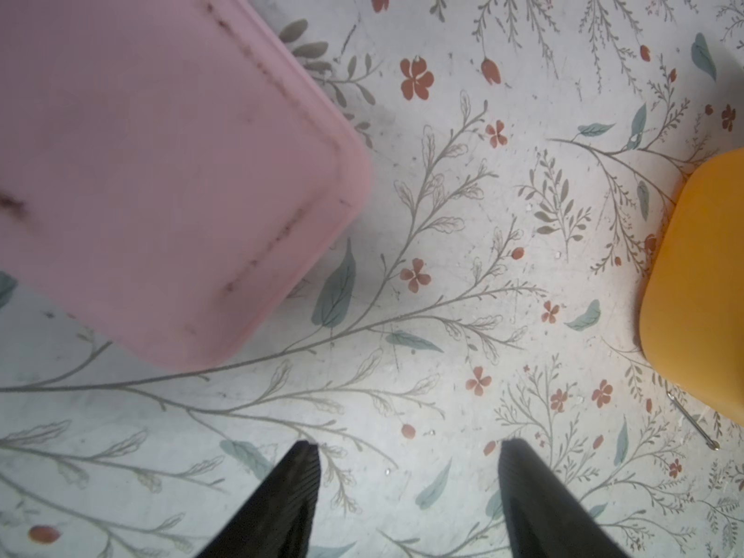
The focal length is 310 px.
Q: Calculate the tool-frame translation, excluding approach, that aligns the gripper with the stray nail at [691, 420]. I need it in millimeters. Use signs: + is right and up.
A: (210, -103)
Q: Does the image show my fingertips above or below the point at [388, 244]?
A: below
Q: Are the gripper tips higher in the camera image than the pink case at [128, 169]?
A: no
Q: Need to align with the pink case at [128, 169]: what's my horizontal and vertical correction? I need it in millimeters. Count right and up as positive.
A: (-70, 76)
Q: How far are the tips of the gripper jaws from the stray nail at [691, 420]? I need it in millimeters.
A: 254
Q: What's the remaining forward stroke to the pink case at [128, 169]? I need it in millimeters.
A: 20
